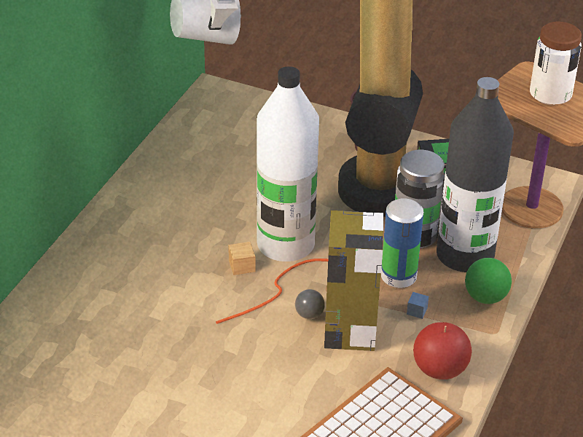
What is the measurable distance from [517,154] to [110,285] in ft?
5.264

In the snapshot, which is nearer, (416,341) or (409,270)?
(416,341)

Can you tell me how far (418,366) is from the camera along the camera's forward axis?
71.72 inches

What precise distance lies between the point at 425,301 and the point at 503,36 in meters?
1.954

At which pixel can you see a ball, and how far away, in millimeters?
(488, 280), 1904 millimeters

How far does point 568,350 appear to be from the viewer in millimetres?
2810

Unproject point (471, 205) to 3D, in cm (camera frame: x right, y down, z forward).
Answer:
(25.7, -1.9, 191.4)

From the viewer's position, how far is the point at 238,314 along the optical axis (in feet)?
6.294

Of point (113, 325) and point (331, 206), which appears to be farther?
point (331, 206)

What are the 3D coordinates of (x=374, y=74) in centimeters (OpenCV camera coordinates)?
(12.1, -20.9, 195.3)

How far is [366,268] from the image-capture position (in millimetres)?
1772

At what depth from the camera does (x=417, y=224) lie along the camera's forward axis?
6.210 feet

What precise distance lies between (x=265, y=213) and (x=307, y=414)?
329 mm

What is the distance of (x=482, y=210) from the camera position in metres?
1.921

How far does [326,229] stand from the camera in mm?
2068

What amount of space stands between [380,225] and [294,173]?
0.180 meters

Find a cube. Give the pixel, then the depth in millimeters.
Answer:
[417,305], 1910 millimeters

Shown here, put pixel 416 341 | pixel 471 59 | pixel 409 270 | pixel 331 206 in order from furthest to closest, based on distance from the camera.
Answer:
pixel 471 59 → pixel 331 206 → pixel 409 270 → pixel 416 341

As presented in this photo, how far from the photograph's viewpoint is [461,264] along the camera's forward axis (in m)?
1.991
